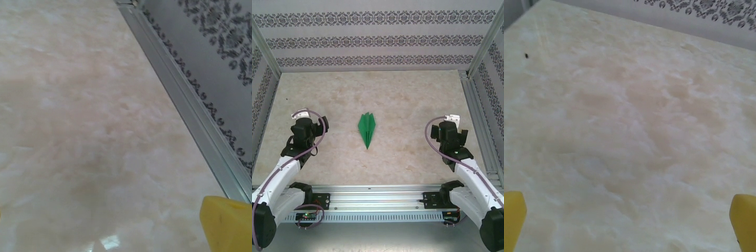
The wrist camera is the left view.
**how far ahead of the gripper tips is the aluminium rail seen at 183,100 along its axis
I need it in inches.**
Around 10.2 inches forward.

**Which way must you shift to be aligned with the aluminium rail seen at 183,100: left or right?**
Right!

